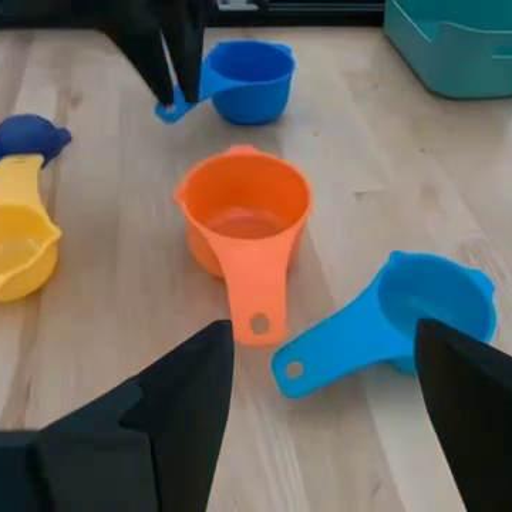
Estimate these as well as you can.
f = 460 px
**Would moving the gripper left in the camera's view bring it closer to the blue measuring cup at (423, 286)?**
no

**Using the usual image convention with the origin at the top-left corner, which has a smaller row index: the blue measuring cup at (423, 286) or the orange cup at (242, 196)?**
the orange cup

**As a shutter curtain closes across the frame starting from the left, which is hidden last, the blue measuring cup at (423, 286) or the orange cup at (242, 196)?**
the blue measuring cup

